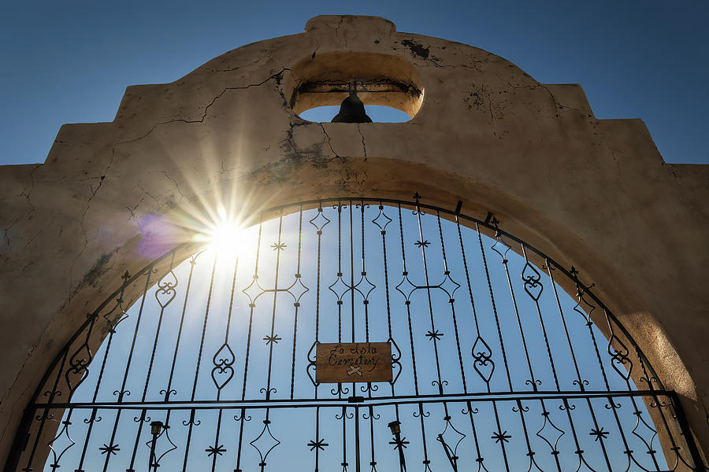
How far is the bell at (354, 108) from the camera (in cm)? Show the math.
Edges: (331, 120), (372, 120)
Real size ≈ 38.4 cm
Size in the image = 372 - 331 = 41 px
Focal length ≈ 470 px
Distance = focal length × real size / size in the image = 470 × 38.4 / 41 = 440.2 cm
